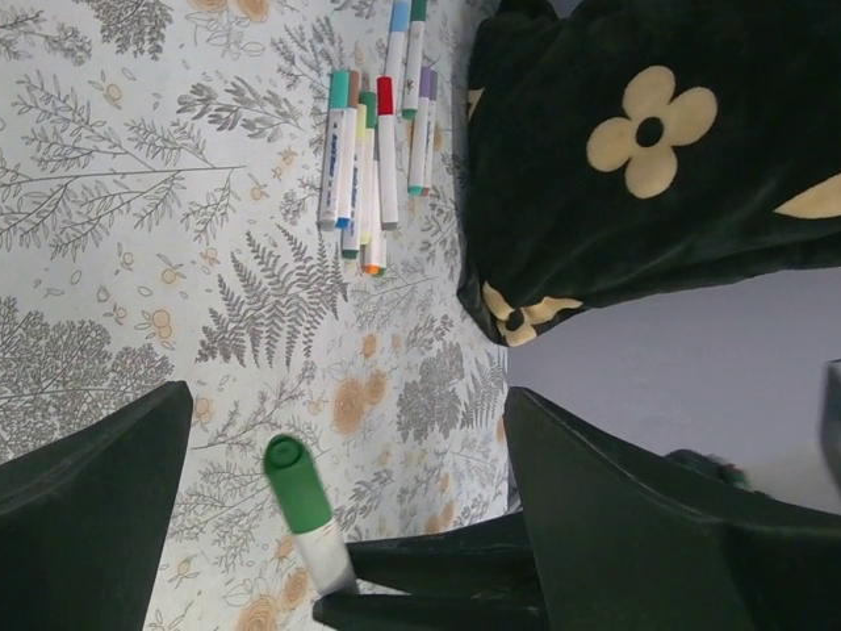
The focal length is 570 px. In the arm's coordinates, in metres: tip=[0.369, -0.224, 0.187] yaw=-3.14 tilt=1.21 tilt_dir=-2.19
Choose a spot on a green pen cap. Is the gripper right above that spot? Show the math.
Green pen cap: at (340, 79)
Where the gripper would land: (13, 362)
Offset right in the picture ≈ 0.226 m
Offset up in the picture ≈ 0.201 m
Picture right, in the arm's axes = (cos(yaw), sin(yaw)) = (cos(-3.14), sin(-3.14)) = (-1.000, -0.002)
Picture up, in the arm's axes = (-sin(yaw), cos(yaw)) = (0.002, -1.000)
Move = offset right · picture right + offset up · picture up = 0.226 · (-1.000, -0.002) + 0.201 · (0.002, -1.000) = (-0.226, -0.201) m
Target = tip + move = (0.369, -0.224) + (-0.226, -0.201) = (0.143, -0.425) m
Length of the move = √((-0.226)² + (-0.201)²) = 0.302 m
Lined up (within 0.02 m)? 0.302 ≥ 0.02, so no
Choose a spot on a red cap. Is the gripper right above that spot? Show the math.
Red cap: at (384, 79)
Where the gripper would land: (13, 362)
Offset right in the picture ≈ 0.268 m
Offset up in the picture ≈ 0.213 m
Picture right, in the arm's axes = (cos(yaw), sin(yaw)) = (cos(-3.14), sin(-3.14)) = (-1.000, -0.002)
Picture up, in the arm's axes = (-sin(yaw), cos(yaw)) = (0.002, -1.000)
Move = offset right · picture right + offset up · picture up = 0.268 · (-1.000, -0.002) + 0.213 · (0.002, -1.000) = (-0.268, -0.214) m
Target = tip + move = (0.369, -0.224) + (-0.268, -0.214) = (0.101, -0.438) m
Length of the move = √((-0.268)² + (-0.214)²) = 0.343 m
Lined up (within 0.02 m)? 0.343 ≥ 0.02, so no
